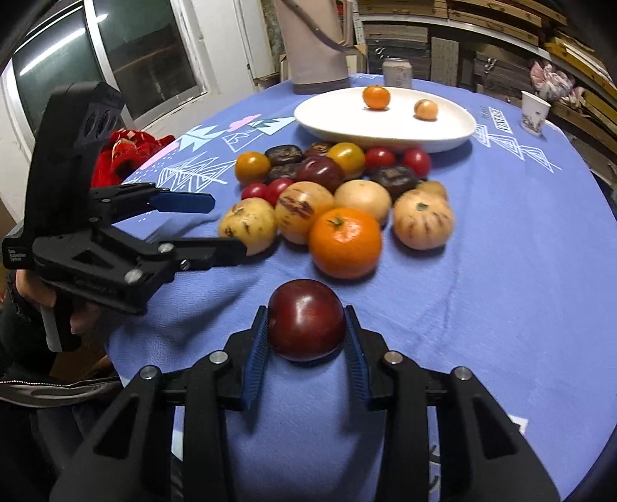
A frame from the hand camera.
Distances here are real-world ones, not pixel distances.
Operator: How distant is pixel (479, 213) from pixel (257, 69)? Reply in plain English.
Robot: Roughly 174.9 cm in a straight line.
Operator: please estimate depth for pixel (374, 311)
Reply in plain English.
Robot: Looks like 13.4 cm.
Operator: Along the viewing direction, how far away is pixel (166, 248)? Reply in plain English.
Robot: It's roughly 10.2 cm from the lens.
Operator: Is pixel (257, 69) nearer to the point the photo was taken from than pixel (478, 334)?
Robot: Nope
